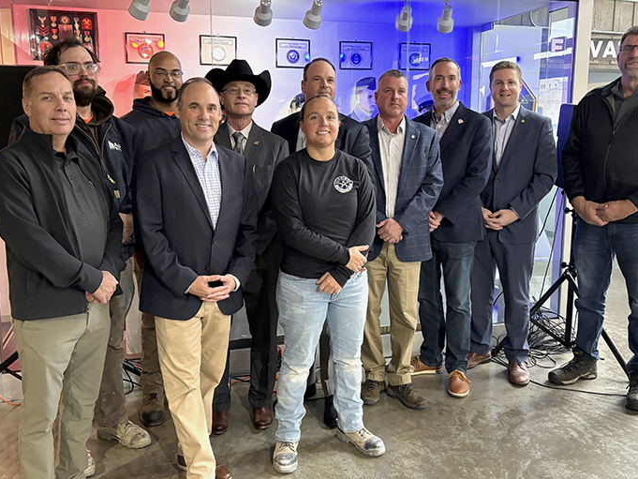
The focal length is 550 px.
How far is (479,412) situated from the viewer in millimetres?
3256

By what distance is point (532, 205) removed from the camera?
3.50m

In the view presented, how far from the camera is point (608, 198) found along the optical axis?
10.9 ft

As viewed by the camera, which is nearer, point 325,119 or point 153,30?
point 325,119

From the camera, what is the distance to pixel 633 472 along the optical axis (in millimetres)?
2638

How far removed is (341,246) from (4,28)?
2642 mm

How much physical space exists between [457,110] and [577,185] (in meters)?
0.92

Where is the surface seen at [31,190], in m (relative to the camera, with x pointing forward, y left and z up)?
(2.11, 1.08, 0.18)

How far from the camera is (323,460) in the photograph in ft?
9.21

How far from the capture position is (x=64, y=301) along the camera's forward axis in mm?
2192

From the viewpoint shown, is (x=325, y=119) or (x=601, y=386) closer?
(x=325, y=119)

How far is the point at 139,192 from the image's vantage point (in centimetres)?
239

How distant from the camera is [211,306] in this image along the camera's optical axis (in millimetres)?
2516

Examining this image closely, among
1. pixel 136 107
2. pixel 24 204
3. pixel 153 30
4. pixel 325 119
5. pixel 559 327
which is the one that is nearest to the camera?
pixel 24 204

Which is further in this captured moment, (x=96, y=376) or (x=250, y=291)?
(x=250, y=291)

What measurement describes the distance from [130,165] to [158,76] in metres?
0.56

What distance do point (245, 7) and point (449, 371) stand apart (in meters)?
2.82

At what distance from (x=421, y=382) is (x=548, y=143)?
178cm

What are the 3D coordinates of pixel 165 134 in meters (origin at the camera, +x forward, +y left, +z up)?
(2.98, 0.82, 0.56)

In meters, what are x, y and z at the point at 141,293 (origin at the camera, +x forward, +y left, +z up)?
(2.54, 0.80, -0.25)

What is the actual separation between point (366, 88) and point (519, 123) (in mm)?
1143

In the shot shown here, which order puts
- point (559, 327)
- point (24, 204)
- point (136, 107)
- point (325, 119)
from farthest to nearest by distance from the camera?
1. point (559, 327)
2. point (136, 107)
3. point (325, 119)
4. point (24, 204)

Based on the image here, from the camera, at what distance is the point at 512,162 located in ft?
11.6
